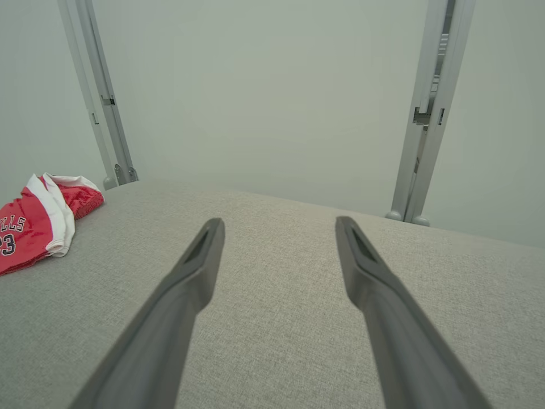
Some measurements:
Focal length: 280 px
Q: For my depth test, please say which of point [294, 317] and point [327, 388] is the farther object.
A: Point [294, 317]
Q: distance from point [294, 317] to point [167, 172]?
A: 89.7 centimeters
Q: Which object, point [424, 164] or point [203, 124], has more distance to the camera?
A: Point [203, 124]
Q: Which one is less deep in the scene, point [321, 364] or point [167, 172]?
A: Point [321, 364]
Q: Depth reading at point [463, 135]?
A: 59.4 centimeters
